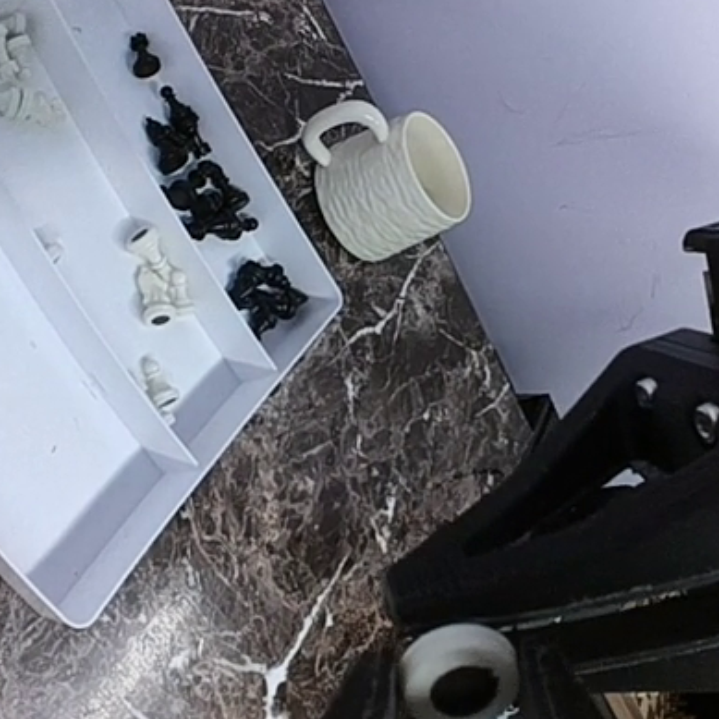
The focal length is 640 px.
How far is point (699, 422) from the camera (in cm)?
11.5
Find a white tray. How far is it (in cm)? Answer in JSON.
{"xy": [6, 352], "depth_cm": 23.9}
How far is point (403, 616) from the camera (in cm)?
9.9
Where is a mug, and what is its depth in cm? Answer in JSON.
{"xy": [392, 185], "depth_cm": 43.7}
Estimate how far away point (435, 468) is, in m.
0.513
